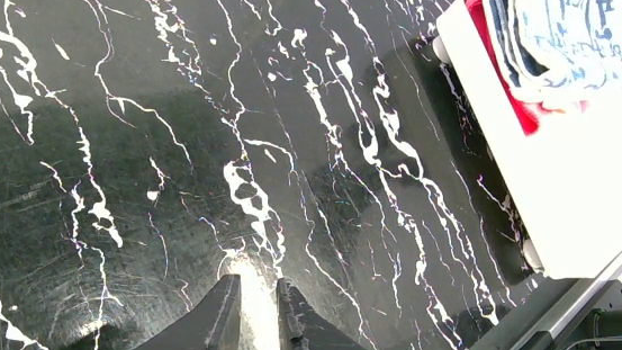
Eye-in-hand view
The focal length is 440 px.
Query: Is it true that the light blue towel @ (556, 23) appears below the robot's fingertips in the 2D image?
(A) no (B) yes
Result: (A) no
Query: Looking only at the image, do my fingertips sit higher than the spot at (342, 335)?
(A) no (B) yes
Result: (B) yes
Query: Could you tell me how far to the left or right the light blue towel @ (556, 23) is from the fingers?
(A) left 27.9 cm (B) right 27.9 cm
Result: (B) right 27.9 cm
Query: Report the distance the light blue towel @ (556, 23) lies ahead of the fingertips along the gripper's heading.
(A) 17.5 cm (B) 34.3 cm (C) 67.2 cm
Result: (B) 34.3 cm
